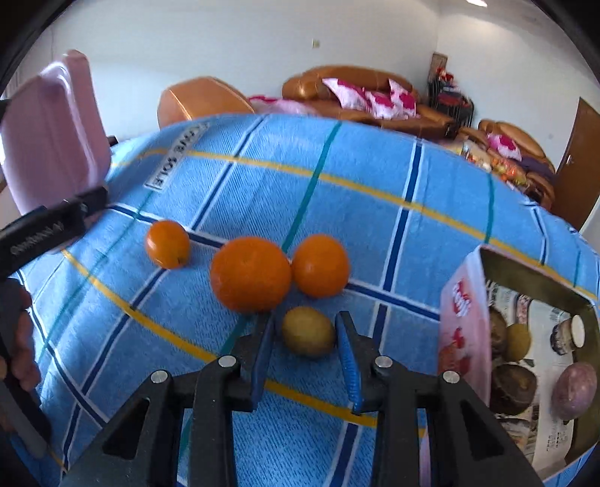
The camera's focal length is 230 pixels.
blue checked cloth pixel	(375, 209)
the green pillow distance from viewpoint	Can't see any green pillow.
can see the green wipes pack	0.
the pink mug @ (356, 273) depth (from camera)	Pink mug not found.
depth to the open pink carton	0.098 m.
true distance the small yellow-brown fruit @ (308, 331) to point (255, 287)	0.035 m.
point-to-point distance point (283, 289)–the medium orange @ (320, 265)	0.024 m.
